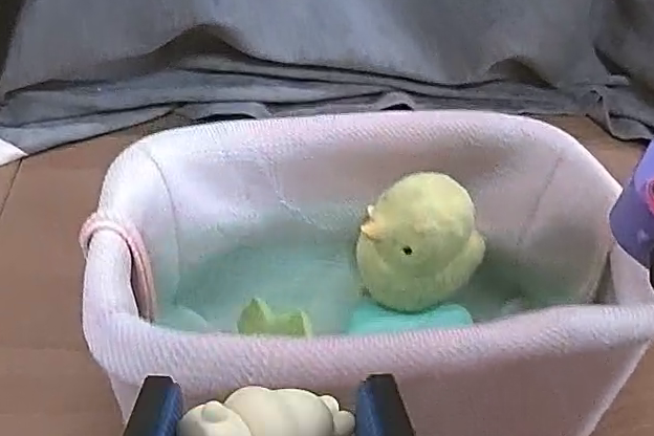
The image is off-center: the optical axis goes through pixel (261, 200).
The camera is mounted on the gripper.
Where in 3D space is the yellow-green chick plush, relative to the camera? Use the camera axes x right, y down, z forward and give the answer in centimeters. (6.6, 0.8, 27.1)
